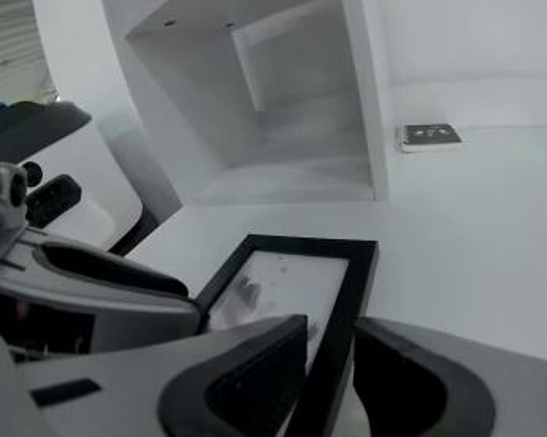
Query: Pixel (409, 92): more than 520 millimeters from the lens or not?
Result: No.
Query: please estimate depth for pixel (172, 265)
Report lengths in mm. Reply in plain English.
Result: The z-distance from the camera to pixel (172, 265) is 242 millimeters.
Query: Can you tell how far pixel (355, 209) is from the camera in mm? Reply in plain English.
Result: Measured from the camera, pixel (355, 209) is 212 millimeters away.
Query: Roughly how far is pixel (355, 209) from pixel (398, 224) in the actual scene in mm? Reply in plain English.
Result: In the real scene, pixel (355, 209) and pixel (398, 224) are separated by 45 millimeters, point to point.
